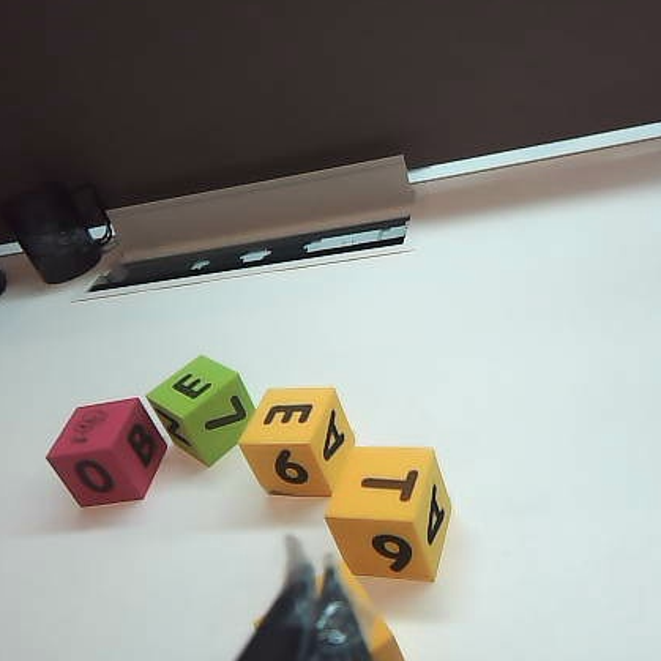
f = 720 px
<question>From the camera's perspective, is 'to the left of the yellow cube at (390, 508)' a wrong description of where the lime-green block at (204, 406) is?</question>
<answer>no</answer>
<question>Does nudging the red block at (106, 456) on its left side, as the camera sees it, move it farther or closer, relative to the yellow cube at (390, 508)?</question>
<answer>closer</answer>
